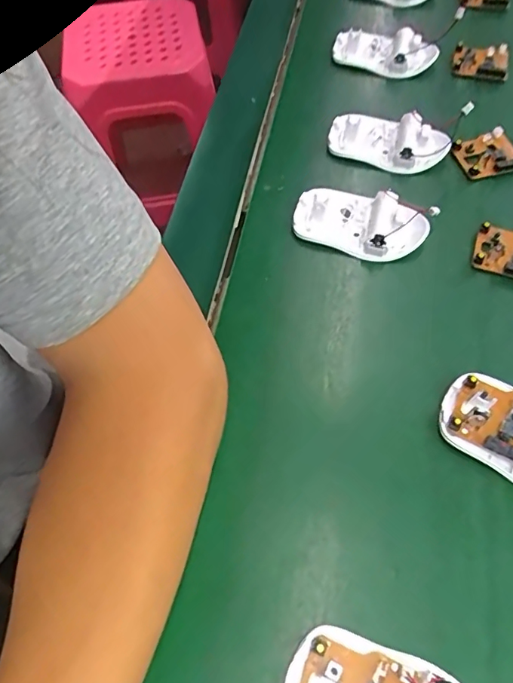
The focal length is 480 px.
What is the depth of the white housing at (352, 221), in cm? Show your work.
Endpoints: (298, 198), (425, 240)
Actual size ≈ 10.0 cm
Size in the image = sqrt((425 - 298)^2 + (240 - 198)^2) = 134 px
Distance = focal length * actual size / size in the image = 480 * 10.0 / 134 = 35.8 cm
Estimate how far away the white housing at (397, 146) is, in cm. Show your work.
Endpoints: (327, 146), (451, 141)
Actual size ≈ 10.3 cm
Size in the image = sqrt((451 - 327)^2 + (146 - 141)^2) = 124 px
Distance = focal length * actual size / size in the image = 480 * 10.3 / 124 = 39.9 cm
